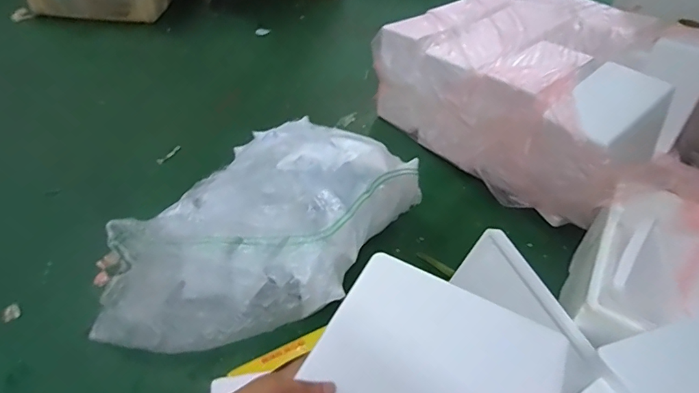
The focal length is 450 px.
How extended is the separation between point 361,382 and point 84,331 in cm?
81.7

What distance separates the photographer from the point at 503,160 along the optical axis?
4.534 ft

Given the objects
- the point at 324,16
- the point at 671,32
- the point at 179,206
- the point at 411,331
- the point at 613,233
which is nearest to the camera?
the point at 411,331

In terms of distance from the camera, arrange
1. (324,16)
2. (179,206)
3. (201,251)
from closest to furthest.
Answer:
1. (201,251)
2. (179,206)
3. (324,16)

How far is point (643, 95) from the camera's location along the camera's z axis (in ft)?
3.60

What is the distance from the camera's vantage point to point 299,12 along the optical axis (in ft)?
8.49

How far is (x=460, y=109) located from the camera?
53.36 inches

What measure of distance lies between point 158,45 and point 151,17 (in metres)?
0.13

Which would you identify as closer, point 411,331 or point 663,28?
point 411,331

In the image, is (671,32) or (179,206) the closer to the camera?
(179,206)

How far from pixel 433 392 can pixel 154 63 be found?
91.83 inches

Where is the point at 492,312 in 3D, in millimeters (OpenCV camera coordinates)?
(176, 144, 561)

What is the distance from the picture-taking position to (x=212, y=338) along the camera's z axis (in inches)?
38.28

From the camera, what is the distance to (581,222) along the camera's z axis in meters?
1.22

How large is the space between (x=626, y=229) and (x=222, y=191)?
935 millimetres

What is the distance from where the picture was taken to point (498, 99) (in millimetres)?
1259

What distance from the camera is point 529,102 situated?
122.0 cm

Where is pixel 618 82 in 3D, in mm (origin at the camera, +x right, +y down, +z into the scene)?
(677, -287, 1145)

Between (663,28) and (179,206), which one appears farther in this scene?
(663,28)

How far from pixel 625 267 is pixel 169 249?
0.96 meters

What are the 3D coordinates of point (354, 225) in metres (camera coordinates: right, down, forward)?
(0.011, 0.070, 1.077)

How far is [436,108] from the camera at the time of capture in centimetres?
148.6

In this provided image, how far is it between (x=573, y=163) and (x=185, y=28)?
2079mm
